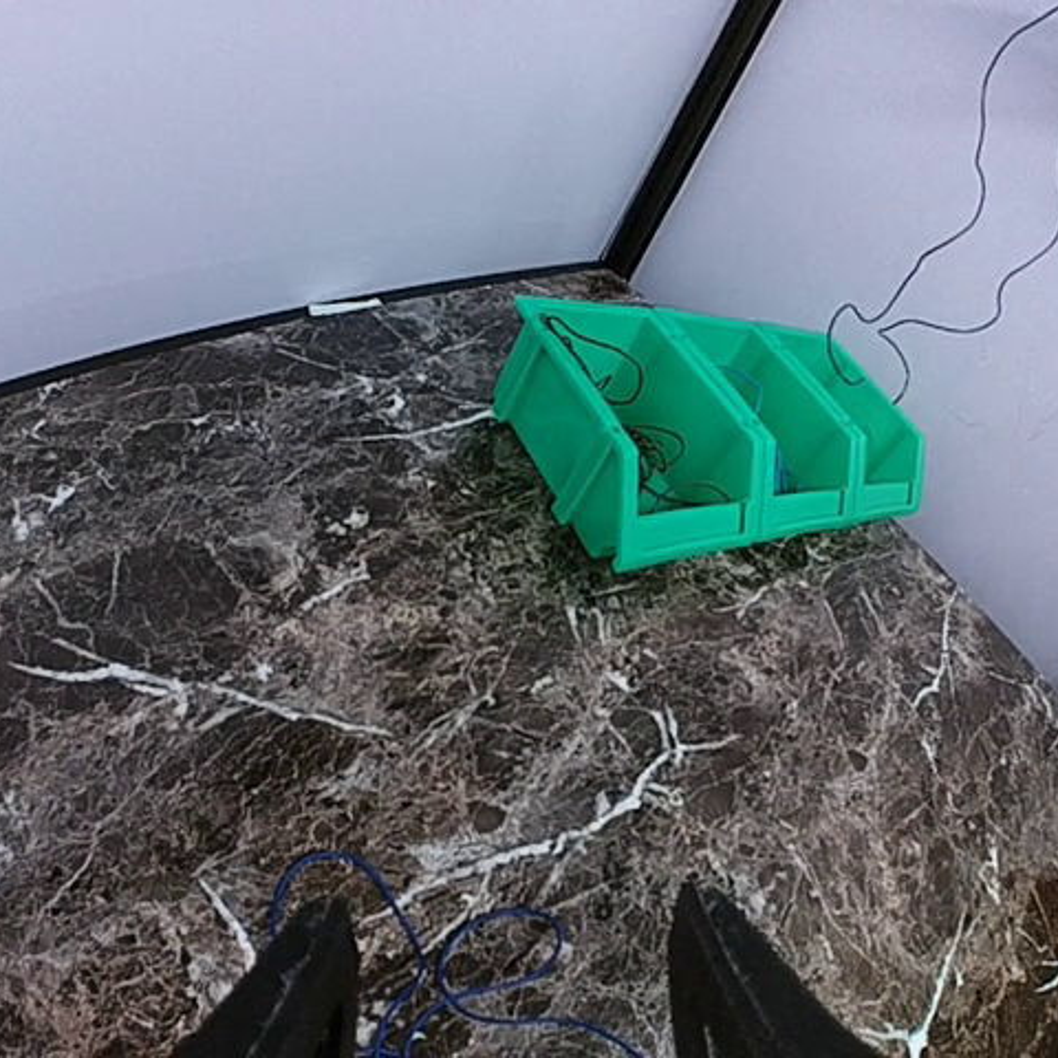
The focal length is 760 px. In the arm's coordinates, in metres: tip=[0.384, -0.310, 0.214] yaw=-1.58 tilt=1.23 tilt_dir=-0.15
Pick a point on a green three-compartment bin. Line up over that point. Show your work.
Green three-compartment bin: at (684, 435)
Going straight down, the gripper lands at: (315, 1049)
Offset right in the image ~ 0.186 m
Offset up in the image ~ 0.373 m
Image right, in the arm's axes = (cos(yaw), sin(yaw)) = (cos(-1.58), sin(-1.58)) = (-0.009, -1.000)
Image up, in the arm's axes = (-sin(yaw), cos(yaw)) = (1.000, -0.009)
Move = offset right * image right + offset up * image up = 0.186 * (-0.009, -1.000) + 0.373 * (1.000, -0.009) = (0.371, -0.189) m
New position = tip + move = (0.384, -0.310) + (0.371, -0.189) = (0.755, -0.499) m
Distance to move = sqrt(0.371**2 + (-0.189)**2) = 0.416 m
Already lined up (within 0.02 m)? 0.416 >= 0.02, so no
